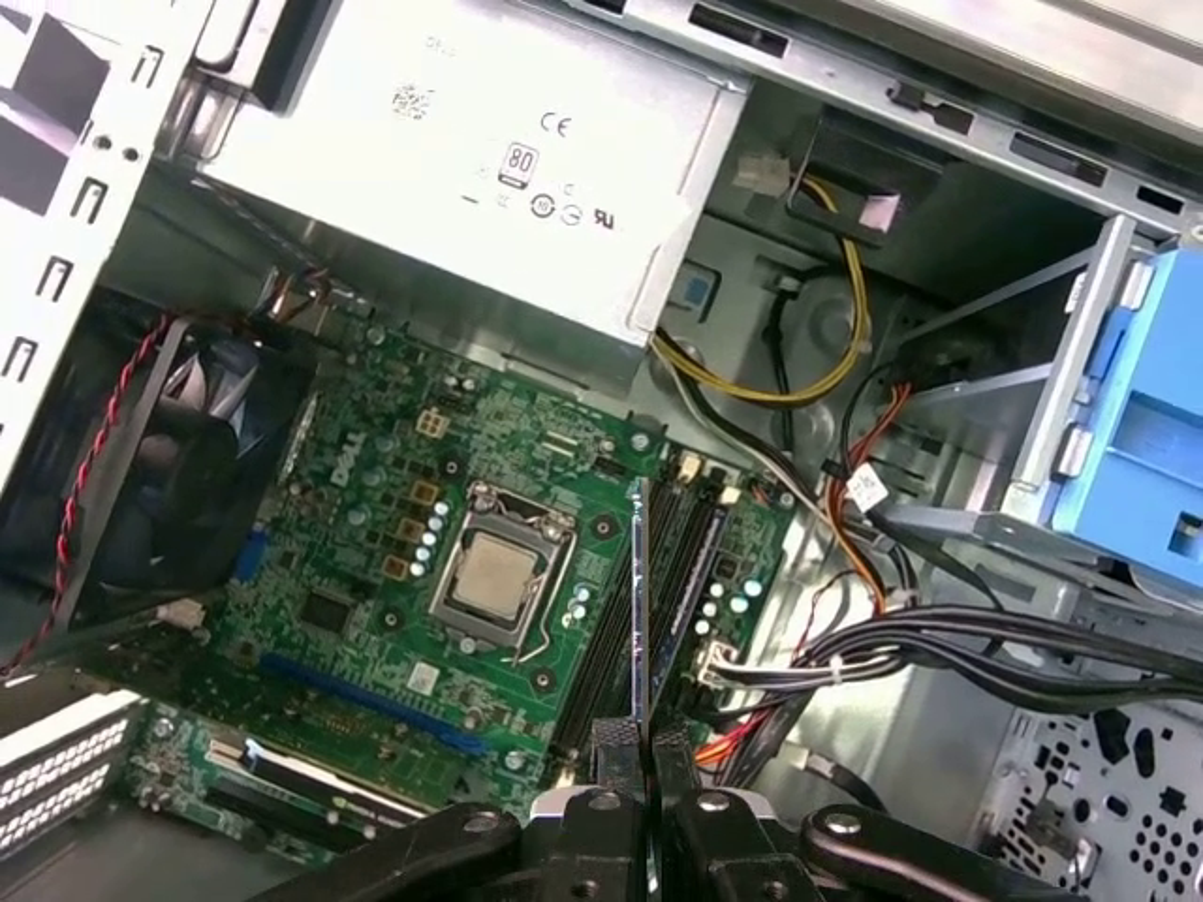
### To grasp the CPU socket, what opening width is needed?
5 cm.

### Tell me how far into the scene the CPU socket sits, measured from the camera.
34 cm.

